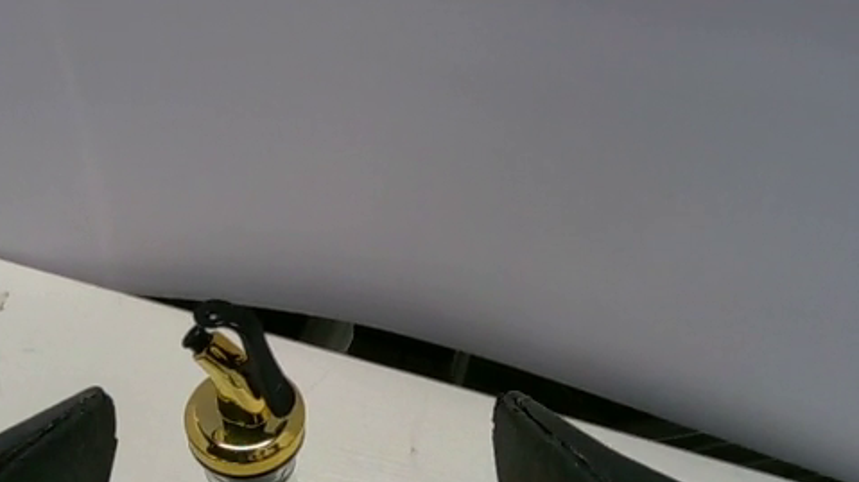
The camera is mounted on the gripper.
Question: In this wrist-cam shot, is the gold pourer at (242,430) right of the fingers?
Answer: no

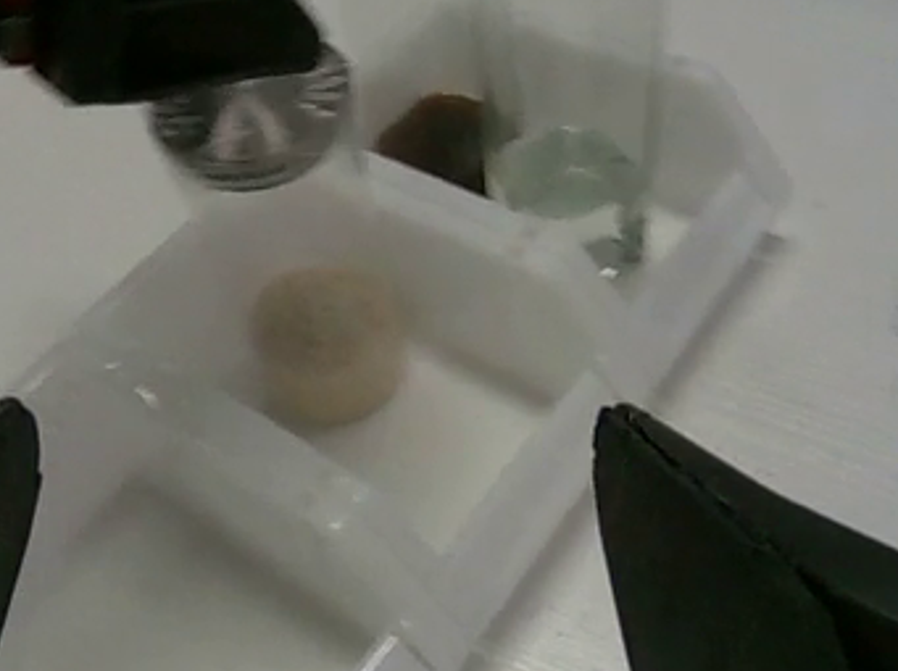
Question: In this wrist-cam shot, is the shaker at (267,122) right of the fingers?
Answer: no

